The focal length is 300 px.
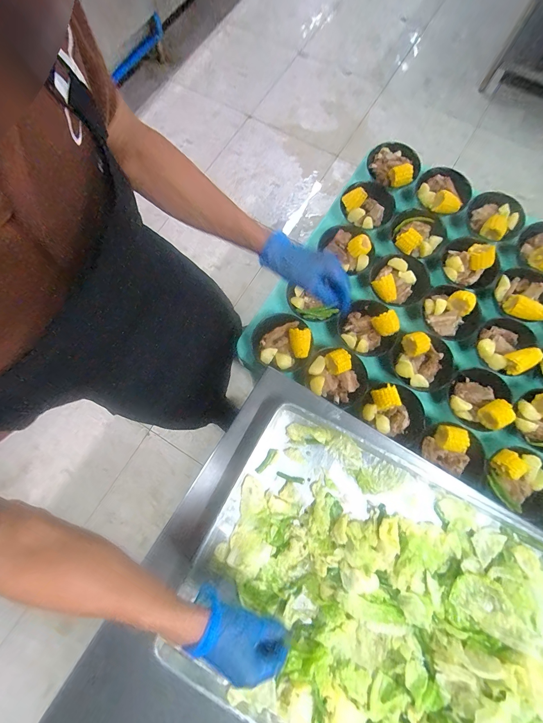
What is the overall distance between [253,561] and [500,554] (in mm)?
412

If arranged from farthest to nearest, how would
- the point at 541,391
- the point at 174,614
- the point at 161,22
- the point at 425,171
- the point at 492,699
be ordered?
the point at 161,22 → the point at 425,171 → the point at 541,391 → the point at 492,699 → the point at 174,614

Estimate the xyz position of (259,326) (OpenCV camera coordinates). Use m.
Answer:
(-0.028, -0.083, 0.725)

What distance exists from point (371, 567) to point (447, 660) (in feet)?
0.508

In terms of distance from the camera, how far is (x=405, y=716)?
17.96 inches

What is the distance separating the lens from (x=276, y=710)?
18.01 inches

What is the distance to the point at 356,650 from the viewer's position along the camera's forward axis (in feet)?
1.582

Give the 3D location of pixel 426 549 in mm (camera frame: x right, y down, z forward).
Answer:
(257, 313, 500)

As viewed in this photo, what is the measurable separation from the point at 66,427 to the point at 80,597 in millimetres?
1265

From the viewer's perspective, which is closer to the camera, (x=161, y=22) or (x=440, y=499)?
(x=440, y=499)

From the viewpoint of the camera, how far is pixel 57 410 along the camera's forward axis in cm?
138.6

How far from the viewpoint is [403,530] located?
0.517 m

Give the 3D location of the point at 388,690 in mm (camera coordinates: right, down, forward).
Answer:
(181, 509, 465)

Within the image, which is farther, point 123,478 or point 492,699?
point 123,478

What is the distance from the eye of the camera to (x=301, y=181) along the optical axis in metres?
1.577

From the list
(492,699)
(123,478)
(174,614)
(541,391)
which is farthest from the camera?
(123,478)

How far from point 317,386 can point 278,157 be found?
59.17 inches

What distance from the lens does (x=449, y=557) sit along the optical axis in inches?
19.74

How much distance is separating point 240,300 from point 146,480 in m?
0.948

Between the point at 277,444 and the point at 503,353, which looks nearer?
the point at 277,444

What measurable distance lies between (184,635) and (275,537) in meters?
0.199

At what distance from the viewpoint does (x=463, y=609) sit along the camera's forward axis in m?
0.477

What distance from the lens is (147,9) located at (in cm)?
154.9
